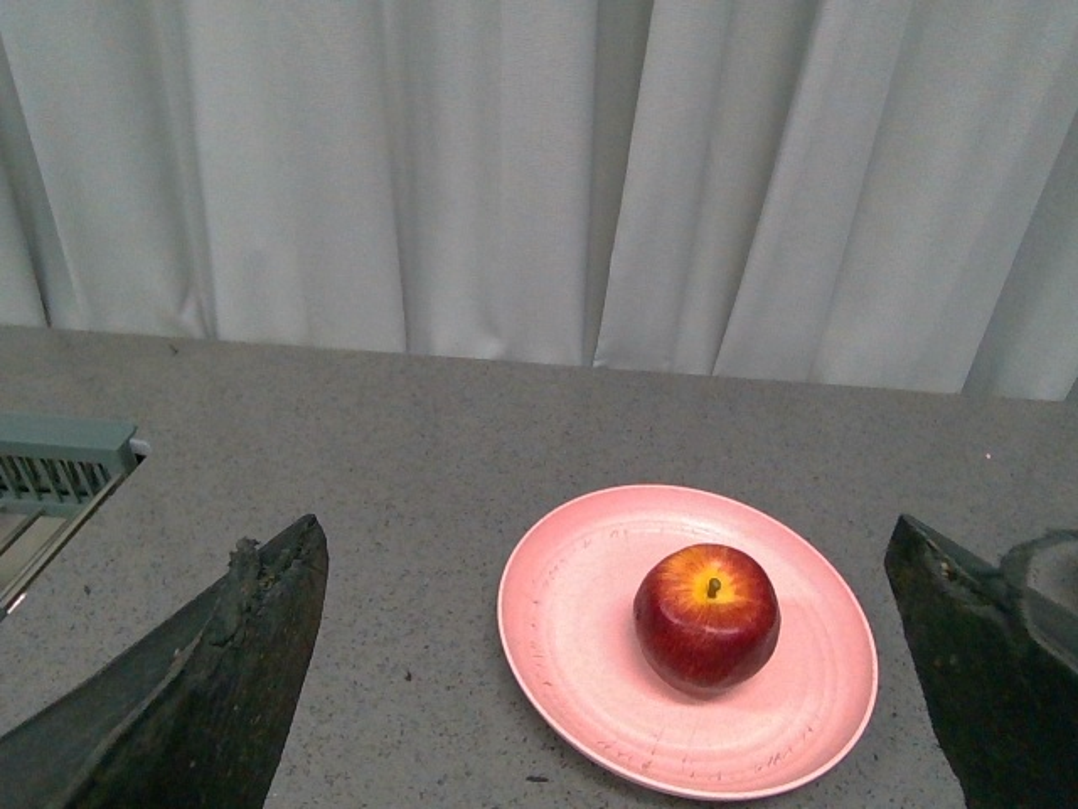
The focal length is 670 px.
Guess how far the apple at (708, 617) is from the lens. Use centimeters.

approximately 35.4 centimeters

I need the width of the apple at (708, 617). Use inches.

approximately 3.0 inches

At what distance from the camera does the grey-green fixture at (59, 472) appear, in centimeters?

approximately 58.2 centimeters

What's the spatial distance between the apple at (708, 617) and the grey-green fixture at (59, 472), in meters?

approximately 0.560 meters

